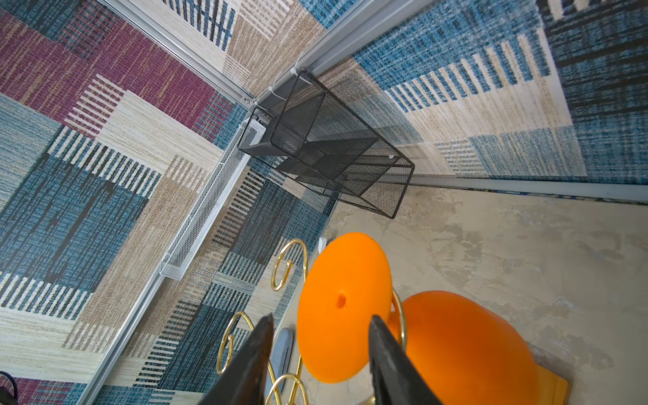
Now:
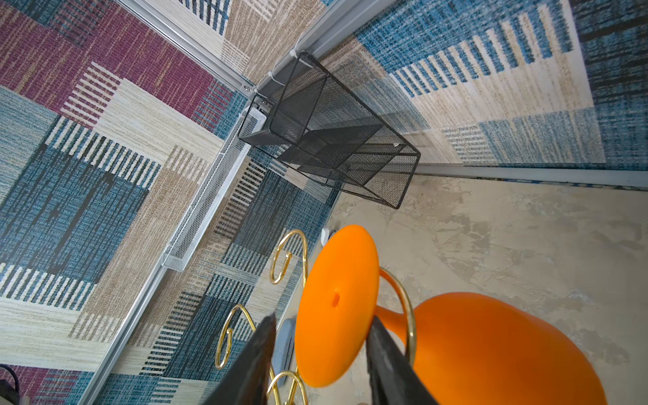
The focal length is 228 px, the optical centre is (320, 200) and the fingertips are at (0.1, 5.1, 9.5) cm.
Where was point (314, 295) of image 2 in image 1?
[317, 297]
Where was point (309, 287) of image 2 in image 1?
[312, 290]
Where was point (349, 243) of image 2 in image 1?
[353, 247]
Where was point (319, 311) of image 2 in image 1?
[323, 312]
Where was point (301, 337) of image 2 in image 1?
[304, 337]
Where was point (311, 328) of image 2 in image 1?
[313, 331]
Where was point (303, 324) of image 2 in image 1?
[306, 326]
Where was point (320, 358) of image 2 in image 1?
[323, 358]
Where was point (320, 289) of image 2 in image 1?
[324, 291]
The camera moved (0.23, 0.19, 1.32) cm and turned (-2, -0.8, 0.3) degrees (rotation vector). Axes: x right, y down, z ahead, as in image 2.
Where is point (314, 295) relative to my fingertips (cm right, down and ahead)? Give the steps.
In image 1: (317, 297)
Lens distortion: small
Without the rotation = (317, 297) rotated by (2, 0.8, -0.3) degrees = (321, 288)
Shift in x = 321 - 314 = 7 px, too small to triangulate
Depth ≈ 13.8 cm
Right of the camera ≈ -0.4 cm
Down from the camera ≈ 5.4 cm
Offset = (right, down, depth) - fingertips = (-0.4, 5.4, 13.8) - (0.1, 5.1, 9.5) = (-0.5, 0.3, 4.3) cm
Between the fingers? no
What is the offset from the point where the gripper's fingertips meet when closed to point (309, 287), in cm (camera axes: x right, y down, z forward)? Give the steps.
In image 1: (312, 290)
Lens distortion: small
Without the rotation = (312, 290) rotated by (2, 0.8, -0.3) degrees = (316, 281)
Shift in x = 316 - 309 = 7 px, too small to triangulate
Depth ≈ 14.9 cm
Right of the camera ≈ -0.7 cm
Down from the camera ≈ 5.3 cm
Offset = (right, down, depth) - fingertips = (-0.7, 5.3, 14.9) - (0.1, 5.1, 9.5) = (-0.8, 0.2, 5.4) cm
Between the fingers? no
